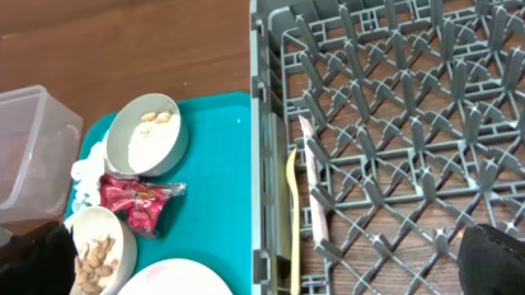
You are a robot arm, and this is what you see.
Question: From this vantage point, how far off is the white plate at x=177, y=290?
Answer: 47.7 centimetres

Question: how far is the white plate at x=177, y=290 off the gripper line vertically in the hand cam
Answer: 33.6 centimetres down

Question: Is the white plate at x=177, y=290 located at the right of the gripper, in this picture? Return a boolean.
Answer: False

